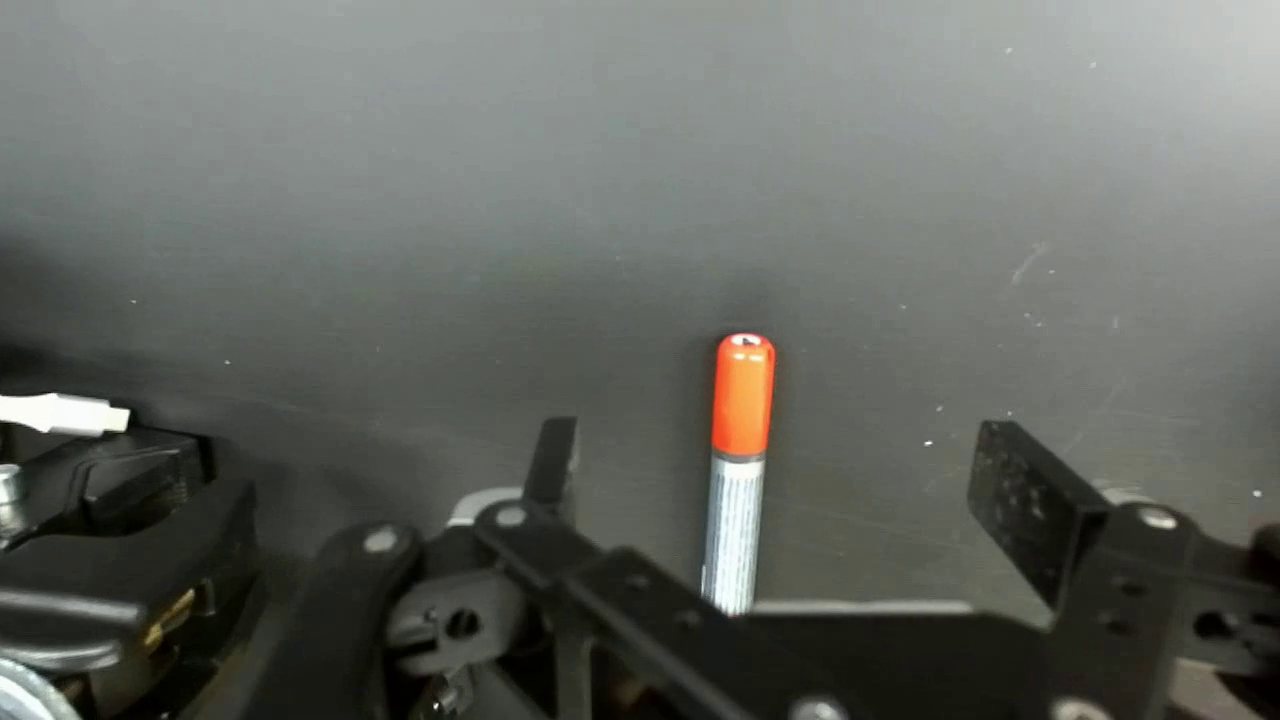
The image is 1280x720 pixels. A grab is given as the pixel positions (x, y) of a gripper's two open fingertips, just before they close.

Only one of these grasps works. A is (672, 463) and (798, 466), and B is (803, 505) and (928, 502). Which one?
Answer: A

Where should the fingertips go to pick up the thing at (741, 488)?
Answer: [[677, 467], [792, 469]]

